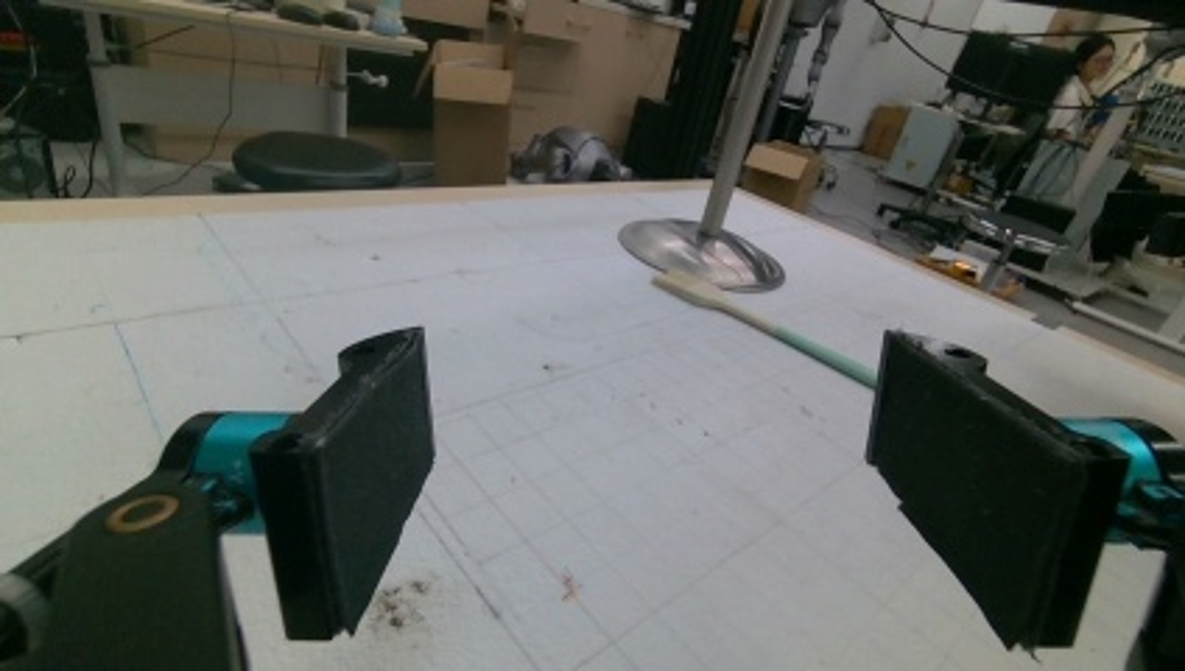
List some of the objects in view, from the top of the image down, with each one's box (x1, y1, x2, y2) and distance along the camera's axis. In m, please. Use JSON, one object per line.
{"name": "white desk", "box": [45, 0, 425, 196], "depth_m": 1.619}
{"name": "round metal stand", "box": [618, 0, 794, 291], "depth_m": 0.519}
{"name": "black computer monitor", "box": [947, 31, 1073, 112], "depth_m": 3.066}
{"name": "brown cardboard box", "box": [416, 39, 514, 185], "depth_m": 2.181}
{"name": "brown cardboard box", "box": [861, 106, 908, 159], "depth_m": 4.354}
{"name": "black office chair", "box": [215, 131, 402, 193], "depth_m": 1.125}
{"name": "brown cardboard box", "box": [743, 140, 822, 212], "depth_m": 2.780}
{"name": "white desk", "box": [0, 185, 1185, 671], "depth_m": 0.263}
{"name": "black round stool", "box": [964, 210, 1070, 291], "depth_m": 1.818}
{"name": "wooden brush", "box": [651, 271, 878, 389], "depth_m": 0.455}

